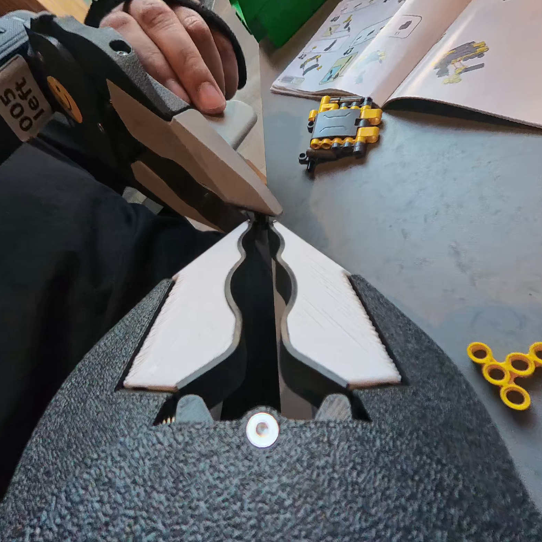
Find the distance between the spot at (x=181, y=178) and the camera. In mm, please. It's about 164 mm away.
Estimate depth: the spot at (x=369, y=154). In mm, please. Looks like 194 mm.
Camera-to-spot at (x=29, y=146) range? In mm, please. I'd say 261 mm.
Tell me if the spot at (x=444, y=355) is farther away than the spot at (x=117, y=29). no
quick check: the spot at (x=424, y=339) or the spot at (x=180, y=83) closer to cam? That's the spot at (x=424, y=339).
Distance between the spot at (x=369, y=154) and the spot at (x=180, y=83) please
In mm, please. 131 mm
